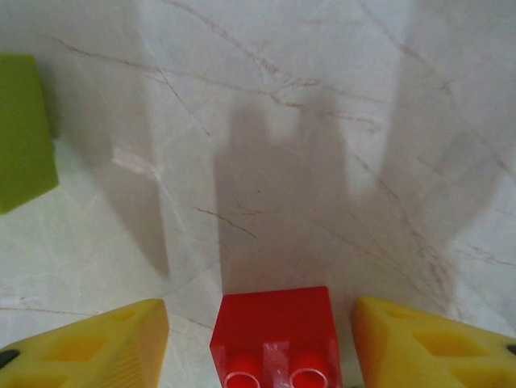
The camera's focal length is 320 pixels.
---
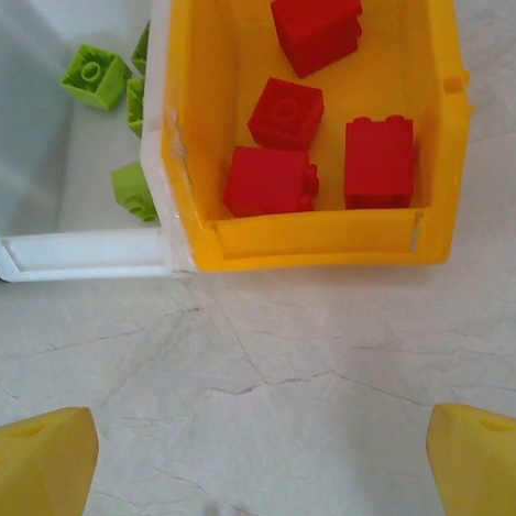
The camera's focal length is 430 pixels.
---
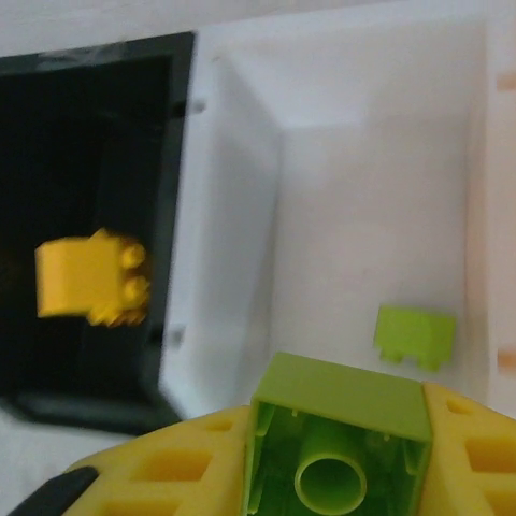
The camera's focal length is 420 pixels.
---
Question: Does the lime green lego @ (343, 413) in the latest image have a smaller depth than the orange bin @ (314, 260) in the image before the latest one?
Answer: Yep.

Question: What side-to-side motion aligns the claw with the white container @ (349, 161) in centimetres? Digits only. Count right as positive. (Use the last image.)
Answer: 1.2

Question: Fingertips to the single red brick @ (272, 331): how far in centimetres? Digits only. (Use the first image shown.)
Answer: 1.4

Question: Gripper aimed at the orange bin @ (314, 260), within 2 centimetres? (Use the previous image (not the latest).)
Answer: Nope.

